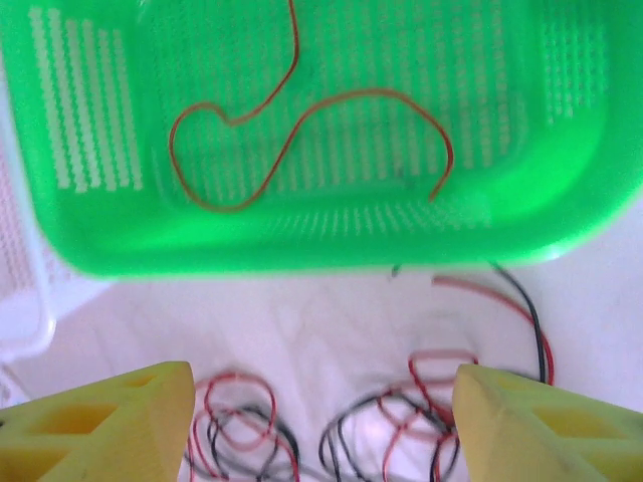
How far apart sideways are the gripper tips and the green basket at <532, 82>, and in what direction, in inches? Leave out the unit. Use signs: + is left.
-4.9
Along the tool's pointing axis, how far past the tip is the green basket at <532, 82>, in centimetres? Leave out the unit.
18.5
